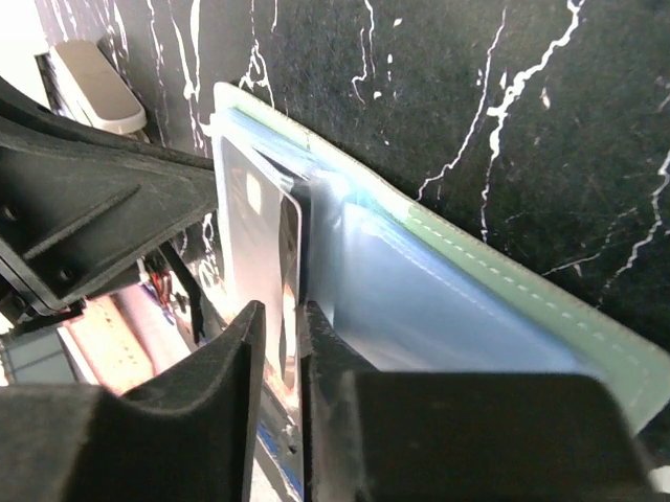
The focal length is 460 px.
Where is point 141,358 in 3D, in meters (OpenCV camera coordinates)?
(-0.311, 0.173, 0.706)

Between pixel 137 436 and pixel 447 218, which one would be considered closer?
pixel 137 436

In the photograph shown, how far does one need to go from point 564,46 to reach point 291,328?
0.379 ft

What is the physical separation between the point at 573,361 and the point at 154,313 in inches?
19.31

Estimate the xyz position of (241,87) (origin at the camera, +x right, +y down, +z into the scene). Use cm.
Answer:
(-3.4, -5.8, 15.9)

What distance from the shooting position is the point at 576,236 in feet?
0.273

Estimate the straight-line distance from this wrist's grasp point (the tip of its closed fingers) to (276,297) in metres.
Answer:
0.013

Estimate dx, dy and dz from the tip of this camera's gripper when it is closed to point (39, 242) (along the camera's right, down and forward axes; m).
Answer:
(-0.092, -0.023, 0.014)

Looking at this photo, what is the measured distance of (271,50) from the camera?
13.7 centimetres

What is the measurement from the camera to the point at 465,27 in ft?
0.281

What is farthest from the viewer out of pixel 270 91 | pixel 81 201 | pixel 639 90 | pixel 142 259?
pixel 142 259

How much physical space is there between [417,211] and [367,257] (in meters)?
0.020

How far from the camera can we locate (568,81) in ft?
0.246

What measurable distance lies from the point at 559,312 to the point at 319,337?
4.9cm

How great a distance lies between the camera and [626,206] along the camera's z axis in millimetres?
75

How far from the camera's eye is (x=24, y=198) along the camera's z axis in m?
0.161

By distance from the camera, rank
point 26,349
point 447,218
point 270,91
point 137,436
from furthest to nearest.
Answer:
point 26,349
point 270,91
point 447,218
point 137,436

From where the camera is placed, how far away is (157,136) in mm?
258

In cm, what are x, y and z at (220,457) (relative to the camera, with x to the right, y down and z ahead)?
(-1.6, 2.9, 6.3)

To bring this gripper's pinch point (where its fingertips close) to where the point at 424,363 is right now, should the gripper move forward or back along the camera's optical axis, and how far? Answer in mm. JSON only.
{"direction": "back", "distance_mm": 32}

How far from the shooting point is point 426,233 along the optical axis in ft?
0.342

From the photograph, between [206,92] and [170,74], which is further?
[170,74]

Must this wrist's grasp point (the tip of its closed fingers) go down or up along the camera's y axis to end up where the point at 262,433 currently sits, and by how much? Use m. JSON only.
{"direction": "down", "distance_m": 0.104}

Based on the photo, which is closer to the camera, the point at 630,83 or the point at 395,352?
the point at 630,83

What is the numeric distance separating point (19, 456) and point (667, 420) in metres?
0.096

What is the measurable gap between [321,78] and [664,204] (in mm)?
84

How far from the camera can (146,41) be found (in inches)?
8.64
